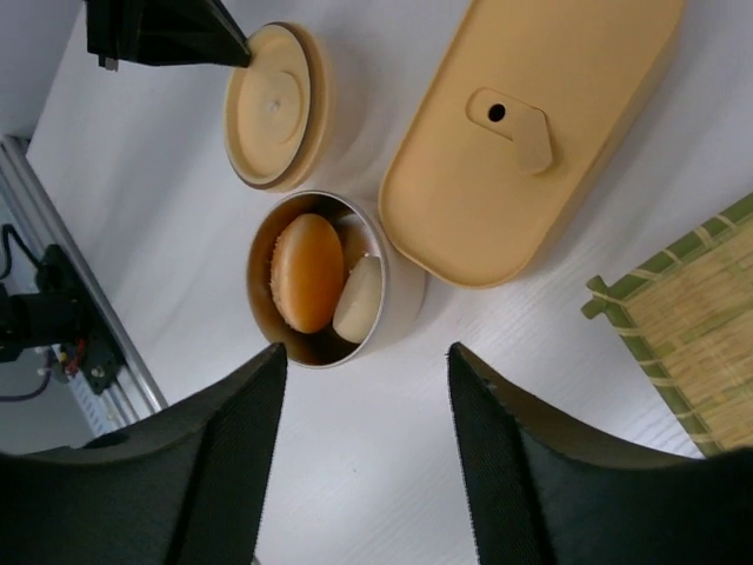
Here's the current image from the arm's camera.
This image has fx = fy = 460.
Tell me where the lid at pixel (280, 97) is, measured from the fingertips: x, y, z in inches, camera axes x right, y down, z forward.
(-2.4, -5.8, 6.4)

